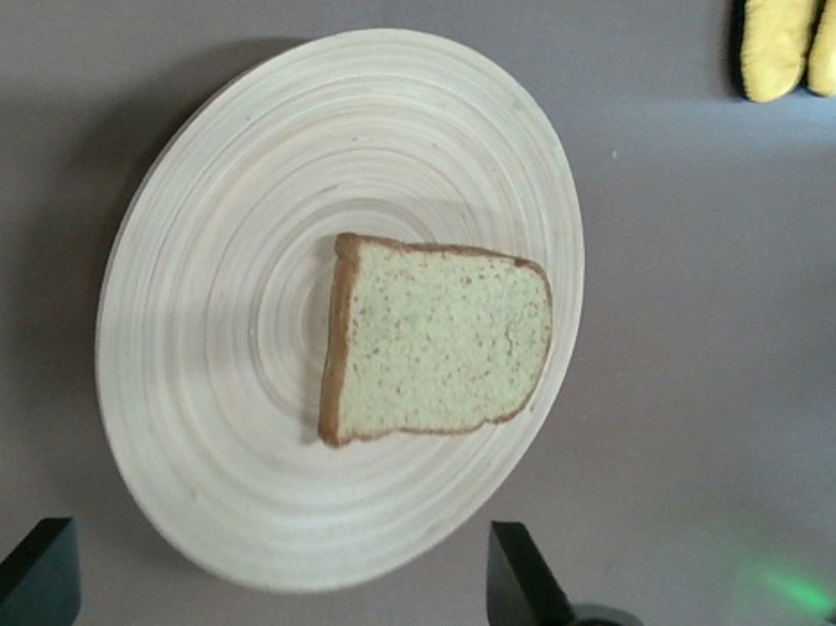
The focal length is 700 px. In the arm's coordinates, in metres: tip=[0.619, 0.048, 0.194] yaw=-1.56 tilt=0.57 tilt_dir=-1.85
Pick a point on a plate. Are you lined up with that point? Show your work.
Plate: at (379, 131)
Spot straight below the gripper: (110, 377)
Gap right in the image ≈ 0.148 m
Gap up in the image ≈ 0.098 m
Image right, in the arm's axes = (cos(yaw), sin(yaw)) = (cos(-1.56), sin(-1.56)) = (0.011, -1.000)
Image up, in the arm's axes = (-sin(yaw), cos(yaw)) = (1.000, 0.011)
Move = gap right × image right + gap up × image up = 0.148 × (0.011, -1.000) + 0.098 × (1.000, 0.011) = (0.100, -0.147) m
Target = tip + move = (0.619, 0.048) + (0.100, -0.147) = (0.719, -0.099) m
Distance to move = √(0.100² + (-0.147)²) = 0.178 m
Lined up (within 0.02 m)? 0.178 ≥ 0.02, so no
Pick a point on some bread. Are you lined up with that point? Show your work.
Bread: at (438, 329)
Spot straight below the gripper: (110, 377)
Gap right in the image ≈ 0.184 m
Gap up in the image ≈ -0.011 m (measured parallel to the ground, though from here the point appears above the landing spot)
Image right, in the arm's axes = (cos(yaw), sin(yaw)) = (cos(-1.56), sin(-1.56)) = (0.011, -1.000)
Image up, in the arm's axes = (-sin(yaw), cos(yaw)) = (1.000, 0.011)
Move = gap right × image right + gap up × image up = 0.184 × (0.011, -1.000) + (-0.011) × (1.000, 0.011) = (-0.009, -0.184) m
Target = tip + move = (0.619, 0.048) + (-0.009, -0.184) = (0.610, -0.136) m
Distance to move = √((-0.009)² + (-0.184)²) = 0.184 m
Lined up (within 0.02 m)? 0.184 ≥ 0.02, so no
